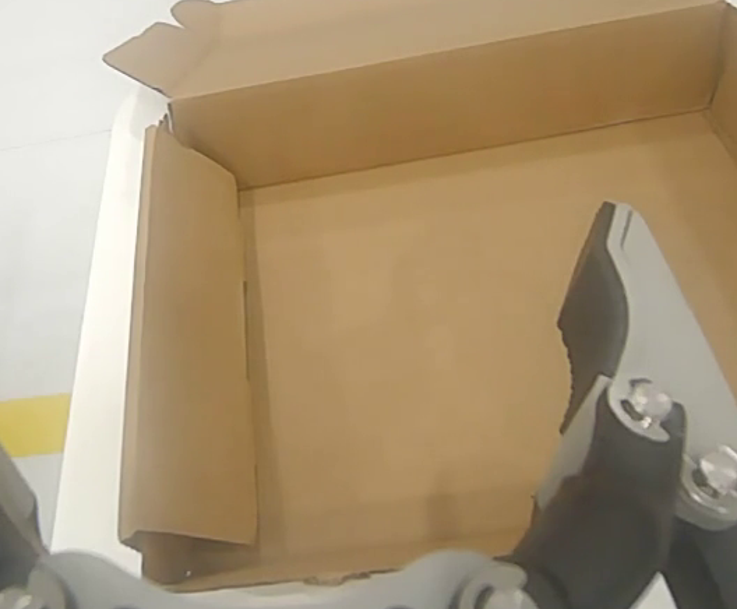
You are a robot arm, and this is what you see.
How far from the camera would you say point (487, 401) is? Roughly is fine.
33 centimetres or so.
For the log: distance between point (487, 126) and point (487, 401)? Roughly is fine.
My estimate is 16 centimetres.
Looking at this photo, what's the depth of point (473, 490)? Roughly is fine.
Somewhere near 31 centimetres.
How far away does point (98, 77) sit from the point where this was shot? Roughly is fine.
152 centimetres, roughly.
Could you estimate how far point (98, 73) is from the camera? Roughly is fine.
Somewhere near 152 centimetres.
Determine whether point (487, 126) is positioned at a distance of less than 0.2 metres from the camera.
no
